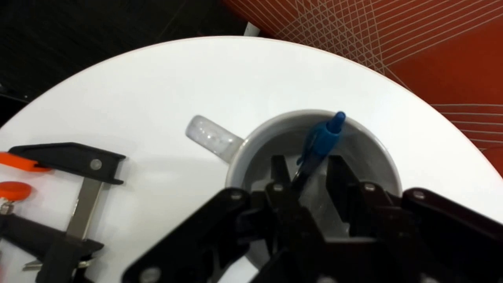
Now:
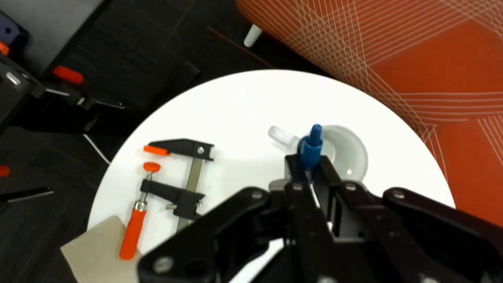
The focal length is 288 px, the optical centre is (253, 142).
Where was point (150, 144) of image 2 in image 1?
[11, 150]
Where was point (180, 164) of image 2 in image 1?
[67, 188]
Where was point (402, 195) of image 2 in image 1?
on the gripper
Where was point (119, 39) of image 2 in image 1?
[96, 43]
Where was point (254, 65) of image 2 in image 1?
hidden
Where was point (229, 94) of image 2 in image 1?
[159, 74]
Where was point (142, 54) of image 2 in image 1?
hidden
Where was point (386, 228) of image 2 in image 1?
on the gripper
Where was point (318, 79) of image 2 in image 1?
[309, 52]
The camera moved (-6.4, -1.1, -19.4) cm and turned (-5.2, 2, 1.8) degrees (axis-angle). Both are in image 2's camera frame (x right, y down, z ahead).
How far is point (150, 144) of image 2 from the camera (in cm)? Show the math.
Match in image 1: (11, 150)
Lens distortion: small
Corrected for the turn = (11, 150) rotated by (5.2, -2, -1.8) degrees = (-7, 132)
Disparity in x = -7 - 150 = -157 px
Pixels from centre = -7 - 253 = -260 px
Depth = (focal length * move right - pixels from centre * move ahead) / disparity = (288 * (-6.4) - (-260) * (-19.4)) / (-157) = (-1843.2 - 5044) / (-157) = -6887.2 / (-157) = 43.9 cm
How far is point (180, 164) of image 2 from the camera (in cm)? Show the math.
Match in image 1: (67, 188)
Lens distortion: small
Corrected for the turn = (67, 188) rotated by (5.2, -2, -1.8) degrees = (56, 168)
Disparity in x = 56 - 180 = -124 px
Pixels from centre = 56 - 253 = -197 px
Depth = (focal length * move right - pixels from centre * move ahead) / disparity = (288 * (-6.4) - (-197) * (-19.4)) / (-124) = (-1843.2 - 3821.8) / (-124) = -5665 / (-124) = 45.7 cm
